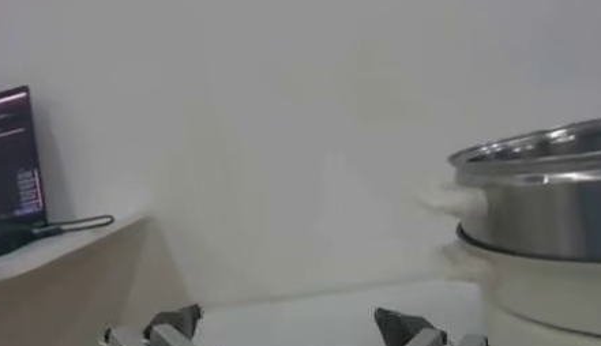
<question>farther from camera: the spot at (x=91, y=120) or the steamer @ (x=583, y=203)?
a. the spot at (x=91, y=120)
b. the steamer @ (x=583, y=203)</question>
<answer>a. the spot at (x=91, y=120)</answer>
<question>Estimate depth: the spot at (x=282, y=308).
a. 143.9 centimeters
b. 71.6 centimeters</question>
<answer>b. 71.6 centimeters</answer>
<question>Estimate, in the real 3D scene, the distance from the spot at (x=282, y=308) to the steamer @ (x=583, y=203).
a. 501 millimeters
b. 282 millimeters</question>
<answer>a. 501 millimeters</answer>
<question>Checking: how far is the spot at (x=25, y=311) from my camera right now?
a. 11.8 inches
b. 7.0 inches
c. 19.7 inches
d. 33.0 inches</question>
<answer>d. 33.0 inches</answer>
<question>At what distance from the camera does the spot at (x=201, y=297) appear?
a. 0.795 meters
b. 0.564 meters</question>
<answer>a. 0.795 meters</answer>
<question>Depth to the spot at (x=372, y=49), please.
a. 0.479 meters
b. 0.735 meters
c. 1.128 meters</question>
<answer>b. 0.735 meters</answer>
